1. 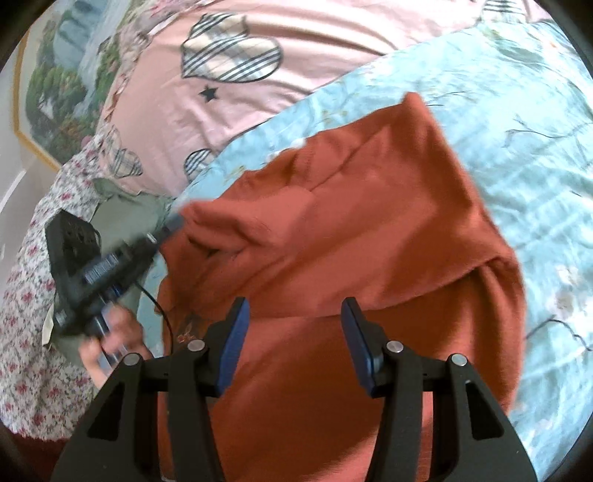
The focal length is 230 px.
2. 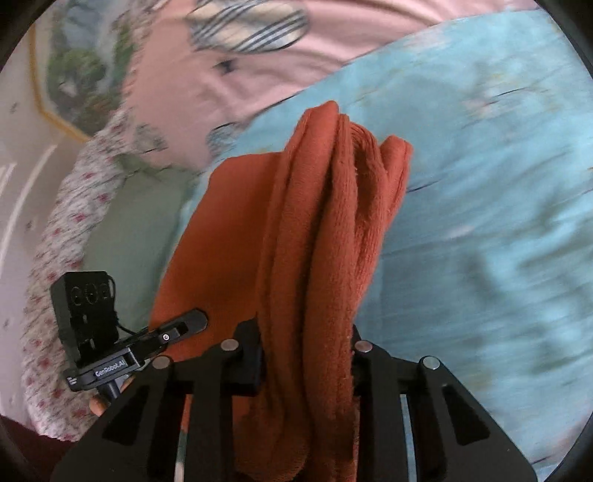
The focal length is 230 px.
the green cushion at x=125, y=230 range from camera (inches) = 23.3
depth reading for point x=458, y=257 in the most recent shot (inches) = 4.8
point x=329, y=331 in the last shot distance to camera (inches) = 2.8
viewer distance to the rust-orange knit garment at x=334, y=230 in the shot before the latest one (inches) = 9.0
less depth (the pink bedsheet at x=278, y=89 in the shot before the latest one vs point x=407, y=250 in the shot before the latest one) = point x=407, y=250 in the shot before the latest one
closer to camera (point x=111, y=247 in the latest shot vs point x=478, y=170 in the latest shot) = point x=478, y=170 in the latest shot
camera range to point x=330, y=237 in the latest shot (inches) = 3.2
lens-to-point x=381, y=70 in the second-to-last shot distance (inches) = 10.5
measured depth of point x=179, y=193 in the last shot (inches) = 24.5
